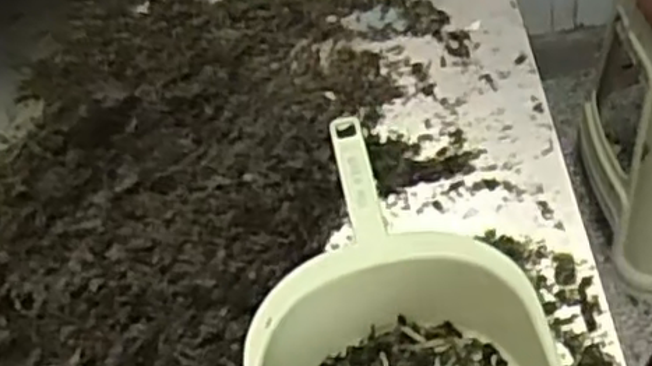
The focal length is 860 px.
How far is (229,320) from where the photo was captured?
0.719m

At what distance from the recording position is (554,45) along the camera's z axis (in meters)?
2.078

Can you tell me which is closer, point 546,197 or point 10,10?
point 546,197

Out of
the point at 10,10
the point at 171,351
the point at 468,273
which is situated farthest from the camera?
the point at 10,10

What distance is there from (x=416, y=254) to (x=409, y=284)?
0.031m

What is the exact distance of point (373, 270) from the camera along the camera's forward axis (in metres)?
0.644

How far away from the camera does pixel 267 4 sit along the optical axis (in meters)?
1.038

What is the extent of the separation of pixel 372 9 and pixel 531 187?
345mm

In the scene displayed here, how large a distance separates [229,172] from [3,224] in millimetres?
209

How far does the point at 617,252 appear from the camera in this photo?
1490 mm

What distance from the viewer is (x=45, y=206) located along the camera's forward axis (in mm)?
840

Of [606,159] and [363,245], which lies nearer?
[363,245]

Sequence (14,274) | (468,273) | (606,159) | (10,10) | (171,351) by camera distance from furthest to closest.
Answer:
(606,159) > (10,10) > (14,274) > (171,351) > (468,273)

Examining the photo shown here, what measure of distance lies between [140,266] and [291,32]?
1.176ft

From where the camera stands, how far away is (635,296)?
4.902 feet

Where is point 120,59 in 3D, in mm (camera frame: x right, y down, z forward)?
(-224, -137, 981)

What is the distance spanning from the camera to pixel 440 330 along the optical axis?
2.249 feet

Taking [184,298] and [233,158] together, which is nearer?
[184,298]

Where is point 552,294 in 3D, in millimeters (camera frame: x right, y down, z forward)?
(186, 92, 698)

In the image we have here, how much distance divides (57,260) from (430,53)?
1.395ft

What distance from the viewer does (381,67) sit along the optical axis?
36.59 inches

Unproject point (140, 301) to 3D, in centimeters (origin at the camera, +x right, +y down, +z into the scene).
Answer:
(-15.2, 9.7, 74.5)

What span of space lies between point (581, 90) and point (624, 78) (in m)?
0.243
